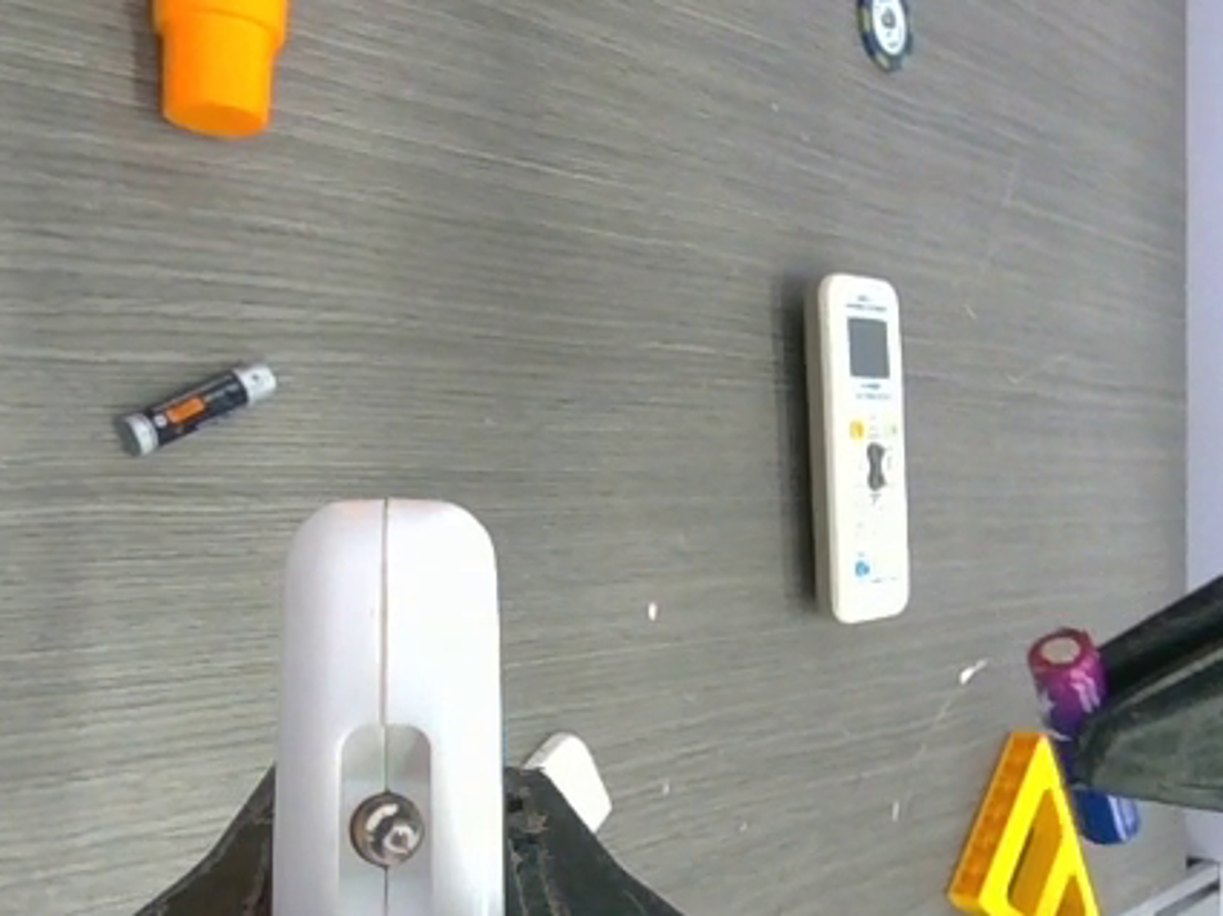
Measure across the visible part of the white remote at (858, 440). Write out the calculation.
True span ≈ 13.1 cm
Endpoints: (852, 276), (865, 620)
Span in pixels = sqrt((865 - 852)^2 + (620 - 276)^2) = 344 px
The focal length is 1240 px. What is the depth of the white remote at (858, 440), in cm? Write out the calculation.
Depth = focal length * true span / span in pixels = 1240 * 13.1 / 344 = 47.2 cm
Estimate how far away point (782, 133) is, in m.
0.474
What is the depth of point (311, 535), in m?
0.093
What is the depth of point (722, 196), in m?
0.450
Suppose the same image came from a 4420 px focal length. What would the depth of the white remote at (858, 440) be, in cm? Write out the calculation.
Depth = focal length * true span / span in pixels = 4420 * 13.1 / 344 = 168.3 cm
